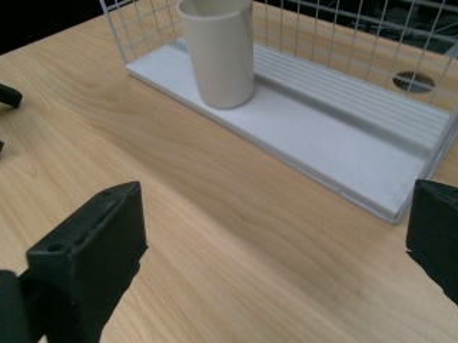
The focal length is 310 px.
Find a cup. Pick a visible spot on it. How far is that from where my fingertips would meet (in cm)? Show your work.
Where the fingertips would meet: pixel (273, 189), depth ≈ 11.2 cm
Cup: pixel (219, 49), depth ≈ 29.0 cm
Ahead = object depth - fingertip depth = 29.0 - 11.2 = 17.8 cm
Right of the fingertips ≈ -3.6 cm
Down from the fingertips ≈ -12.0 cm
Distance = sqrt(ahead^2 + right^2 + down^2) = sqrt(17.8^2 + (-3.6)^2 + (-12.0)^2) = 21.8 cm
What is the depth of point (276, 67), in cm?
39.7
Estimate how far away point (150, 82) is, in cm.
40.1
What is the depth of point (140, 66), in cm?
42.2
